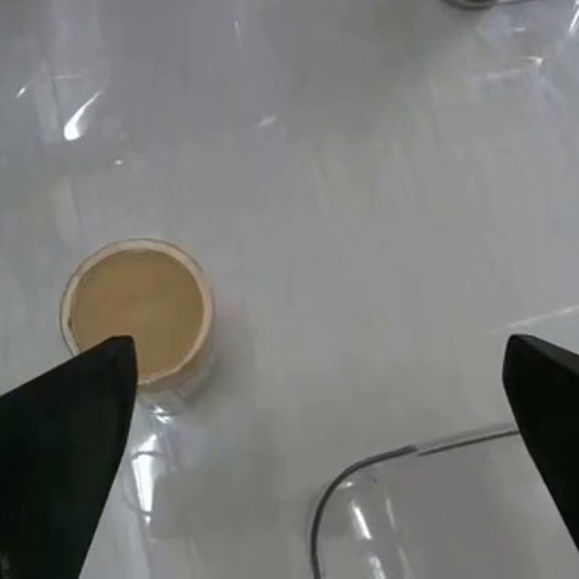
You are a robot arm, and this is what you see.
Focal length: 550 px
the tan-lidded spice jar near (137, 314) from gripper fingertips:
4.9 inches
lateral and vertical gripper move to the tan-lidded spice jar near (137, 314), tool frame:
2.6 inches to the left, 1.4 inches down
